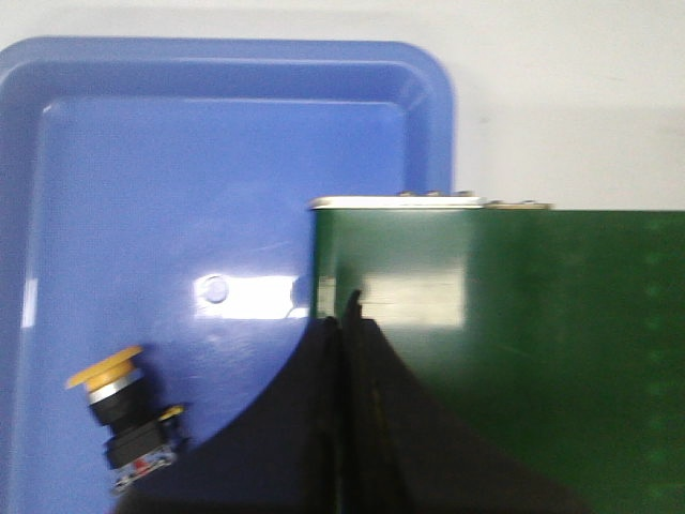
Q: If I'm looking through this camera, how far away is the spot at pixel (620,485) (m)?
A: Approximately 0.232 m
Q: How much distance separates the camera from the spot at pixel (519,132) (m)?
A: Approximately 0.318 m
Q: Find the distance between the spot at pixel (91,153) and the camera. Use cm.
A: Approximately 31.0 cm
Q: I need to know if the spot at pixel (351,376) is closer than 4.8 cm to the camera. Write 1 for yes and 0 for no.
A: 0
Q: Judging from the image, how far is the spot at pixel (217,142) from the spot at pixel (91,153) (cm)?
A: Approximately 7.4 cm
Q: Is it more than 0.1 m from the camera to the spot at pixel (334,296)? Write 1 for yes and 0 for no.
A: 1
